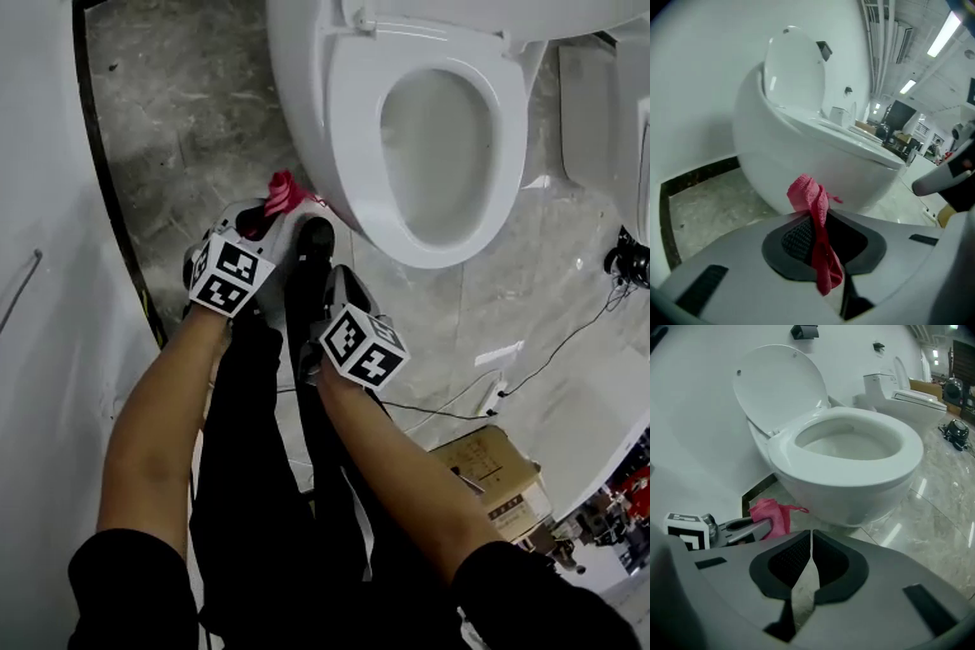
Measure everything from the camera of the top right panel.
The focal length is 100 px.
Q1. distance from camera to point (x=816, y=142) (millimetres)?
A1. 168 millimetres

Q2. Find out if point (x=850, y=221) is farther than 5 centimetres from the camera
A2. yes

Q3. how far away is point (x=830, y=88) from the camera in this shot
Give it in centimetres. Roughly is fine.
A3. 104 centimetres

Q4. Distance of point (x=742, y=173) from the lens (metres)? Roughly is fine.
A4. 0.58 metres

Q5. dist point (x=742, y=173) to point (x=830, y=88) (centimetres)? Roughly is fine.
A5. 131 centimetres

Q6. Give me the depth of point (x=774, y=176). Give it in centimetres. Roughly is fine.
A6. 25 centimetres

